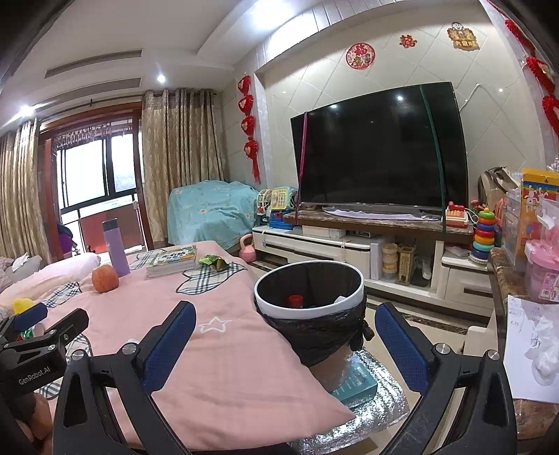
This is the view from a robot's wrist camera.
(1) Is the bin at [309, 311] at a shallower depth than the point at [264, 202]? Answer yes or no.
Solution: Yes
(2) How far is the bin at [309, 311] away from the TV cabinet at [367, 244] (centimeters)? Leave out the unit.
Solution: 96.0
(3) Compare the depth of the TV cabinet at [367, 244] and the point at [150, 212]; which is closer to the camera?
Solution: TV cabinet at [367, 244]
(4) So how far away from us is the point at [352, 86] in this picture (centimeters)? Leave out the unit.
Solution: 124.5
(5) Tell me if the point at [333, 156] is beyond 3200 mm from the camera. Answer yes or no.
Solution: No
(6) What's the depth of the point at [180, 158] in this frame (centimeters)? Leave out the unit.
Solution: 234.9
